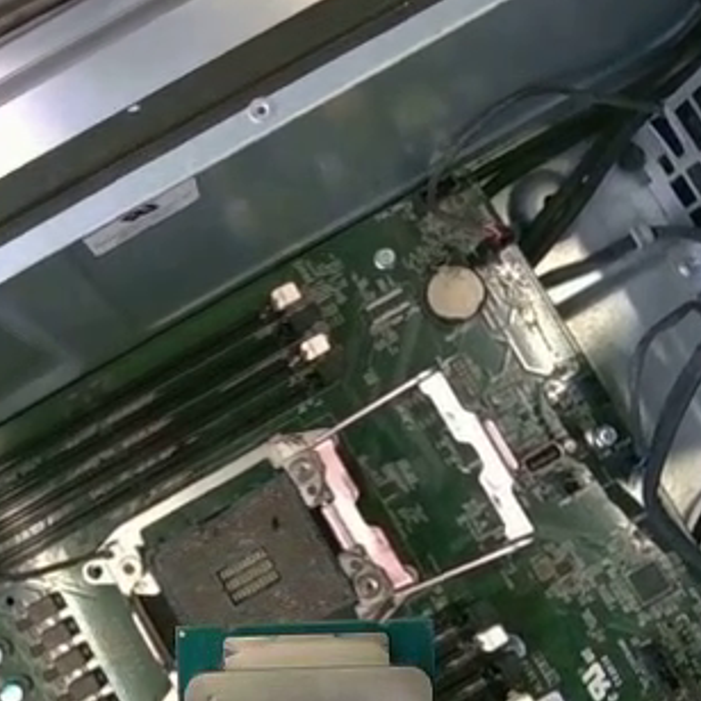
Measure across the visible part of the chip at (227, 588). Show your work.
Physical size ≈ 5.9 cm
Edges: (174, 618), (323, 535)
Size in the image = √((323 - 174)² + (618 - 535)²) = 171 px
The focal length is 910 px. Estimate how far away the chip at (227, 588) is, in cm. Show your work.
Distance from the camera = focal length · physical size / size in the image = 910 · 5.9 / 171 = 31.4 cm
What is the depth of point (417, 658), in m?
0.171
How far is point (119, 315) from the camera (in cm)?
28.5
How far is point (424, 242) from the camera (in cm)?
32.8
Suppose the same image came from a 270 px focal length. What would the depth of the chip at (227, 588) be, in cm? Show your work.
Distance from the camera = focal length · physical size / size in the image = 270 · 5.9 / 171 = 9.3 cm
